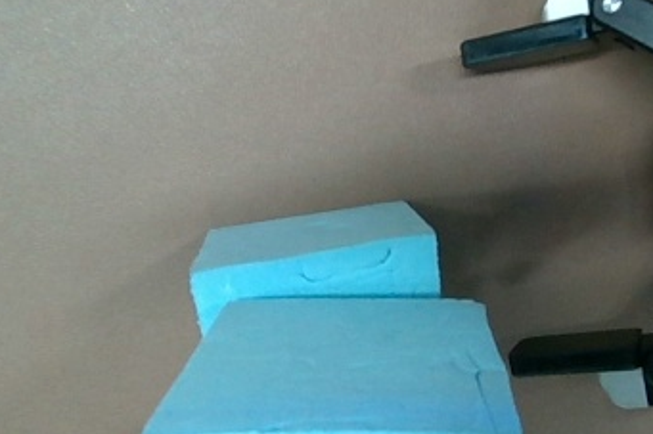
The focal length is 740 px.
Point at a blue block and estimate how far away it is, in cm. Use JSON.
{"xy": [368, 251], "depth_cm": 18.1}
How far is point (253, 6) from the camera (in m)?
0.22
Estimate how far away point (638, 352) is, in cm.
19.4
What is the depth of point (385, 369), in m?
0.14
